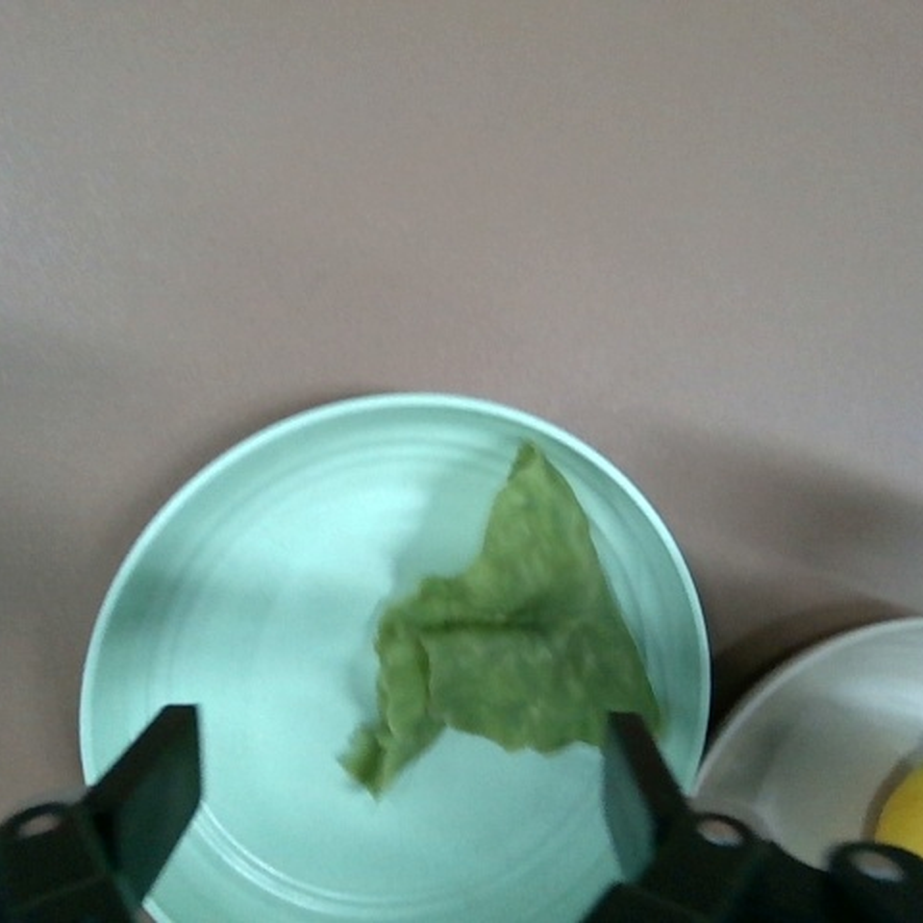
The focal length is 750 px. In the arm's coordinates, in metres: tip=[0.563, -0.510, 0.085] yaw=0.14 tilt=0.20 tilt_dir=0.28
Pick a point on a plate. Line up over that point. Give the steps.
Plate: at (241, 606)
Where the gripper would land: (372, 653)
Gap right in the picture ≈ -0.040 m
Gap up in the picture ≈ 0.017 m
Picture right, in the arm's axes = (cos(yaw), sin(yaw)) = (cos(0.14), sin(0.14)) = (0.990, 0.140)
Picture up, in the arm's axes = (-sin(yaw), cos(yaw)) = (-0.140, 0.990)
Move = gap right × picture right + gap up × picture up = -0.040 × (0.990, 0.140) + 0.017 × (-0.140, 0.990) = (-0.042, 0.011) m
New position = tip + move = (0.563, -0.510) + (-0.042, 0.011) = (0.521, -0.499) m
Length of the move = √((-0.042)² + 0.011²) = 0.043 m
Lined up already (within 0.02 m)? 0.043 ≥ 0.02, so no
